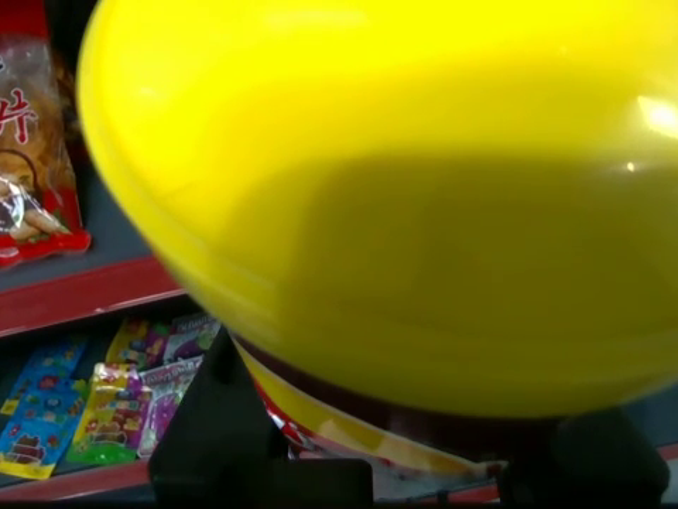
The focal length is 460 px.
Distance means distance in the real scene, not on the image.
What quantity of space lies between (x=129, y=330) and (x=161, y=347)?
3.29 inches

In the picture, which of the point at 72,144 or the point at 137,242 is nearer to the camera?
the point at 137,242

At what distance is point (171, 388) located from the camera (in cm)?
70.5

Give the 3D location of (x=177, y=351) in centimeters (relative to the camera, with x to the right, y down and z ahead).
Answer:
(-26.9, 16.2, 77.2)

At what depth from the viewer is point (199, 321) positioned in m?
0.812

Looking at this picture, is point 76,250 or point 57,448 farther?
point 57,448

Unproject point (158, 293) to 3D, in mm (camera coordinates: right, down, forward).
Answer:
(-141, 30, 364)

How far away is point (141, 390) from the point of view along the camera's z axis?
2.360 ft

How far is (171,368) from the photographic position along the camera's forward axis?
72.7 centimetres

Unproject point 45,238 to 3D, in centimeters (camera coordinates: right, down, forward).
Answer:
(-23.7, -1.3, 37.4)

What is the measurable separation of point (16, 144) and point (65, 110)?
0.323 ft

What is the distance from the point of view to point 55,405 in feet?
2.421

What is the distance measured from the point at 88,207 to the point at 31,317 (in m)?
0.106

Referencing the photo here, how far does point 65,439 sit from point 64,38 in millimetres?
564

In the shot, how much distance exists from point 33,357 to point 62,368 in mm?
73

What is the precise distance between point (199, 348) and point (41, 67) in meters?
0.473

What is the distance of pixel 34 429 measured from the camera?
71.4 centimetres

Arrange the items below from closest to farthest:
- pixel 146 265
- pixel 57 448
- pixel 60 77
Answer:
pixel 146 265 → pixel 60 77 → pixel 57 448

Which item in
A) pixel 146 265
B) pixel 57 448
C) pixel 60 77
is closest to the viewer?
pixel 146 265

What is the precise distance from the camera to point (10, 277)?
380 mm

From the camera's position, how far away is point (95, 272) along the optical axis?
364 millimetres

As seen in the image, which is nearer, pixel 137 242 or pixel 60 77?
pixel 137 242

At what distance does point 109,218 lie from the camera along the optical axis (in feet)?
1.317
